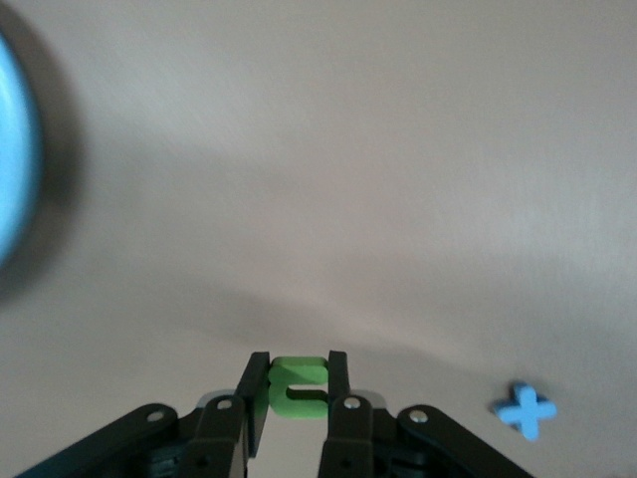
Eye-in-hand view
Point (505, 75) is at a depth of 19.4 cm.
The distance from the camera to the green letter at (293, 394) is 15.4 cm.
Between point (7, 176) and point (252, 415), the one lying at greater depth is point (7, 176).
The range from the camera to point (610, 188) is 19.6 cm.
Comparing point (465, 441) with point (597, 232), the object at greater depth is point (597, 232).
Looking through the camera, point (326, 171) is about 20.6 cm away.
